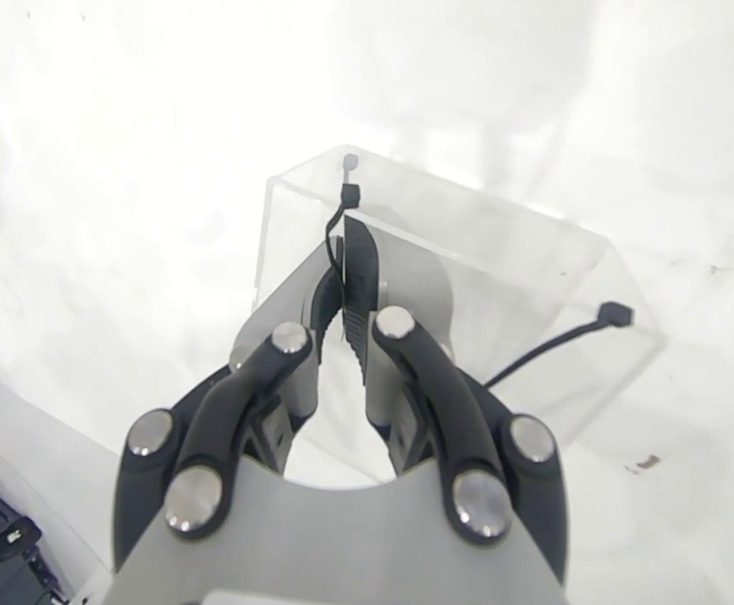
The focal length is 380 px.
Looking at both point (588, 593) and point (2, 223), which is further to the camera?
point (2, 223)

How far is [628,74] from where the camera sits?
0.287 ft

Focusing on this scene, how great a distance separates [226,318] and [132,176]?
0.082 meters

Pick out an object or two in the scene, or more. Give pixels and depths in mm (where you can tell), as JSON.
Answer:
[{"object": "white counter", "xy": [104, 24], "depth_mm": 124}, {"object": "clear block", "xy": [513, 253]}, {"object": "black zip tie", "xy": [351, 195]}]

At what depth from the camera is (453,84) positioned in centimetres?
10.0

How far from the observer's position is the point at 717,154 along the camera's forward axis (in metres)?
0.092

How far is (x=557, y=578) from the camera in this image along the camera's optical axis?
0.065m

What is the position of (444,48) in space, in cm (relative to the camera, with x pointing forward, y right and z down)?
(9.6, 2.2, -7.1)

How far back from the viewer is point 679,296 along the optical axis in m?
0.114

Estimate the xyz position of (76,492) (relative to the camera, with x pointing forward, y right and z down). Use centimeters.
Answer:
(299.0, -216.8, 136.1)

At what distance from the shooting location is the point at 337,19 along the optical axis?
0.099 meters

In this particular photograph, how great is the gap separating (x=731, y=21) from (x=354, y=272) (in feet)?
0.339

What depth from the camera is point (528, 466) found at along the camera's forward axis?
0.072 metres

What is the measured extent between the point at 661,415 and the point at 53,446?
3.531 meters

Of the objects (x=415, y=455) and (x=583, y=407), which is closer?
(x=415, y=455)

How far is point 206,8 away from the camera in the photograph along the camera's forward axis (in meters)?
0.109

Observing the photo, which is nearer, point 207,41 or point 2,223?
point 207,41

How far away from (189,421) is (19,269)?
0.265 metres
